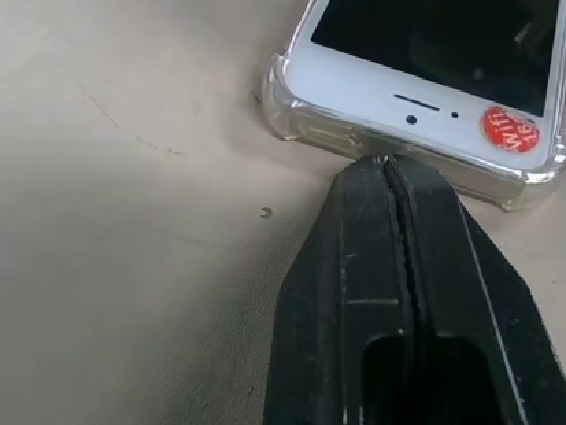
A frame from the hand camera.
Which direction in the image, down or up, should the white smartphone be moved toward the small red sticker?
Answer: down
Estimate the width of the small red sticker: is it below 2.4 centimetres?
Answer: yes
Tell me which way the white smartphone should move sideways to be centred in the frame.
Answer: left
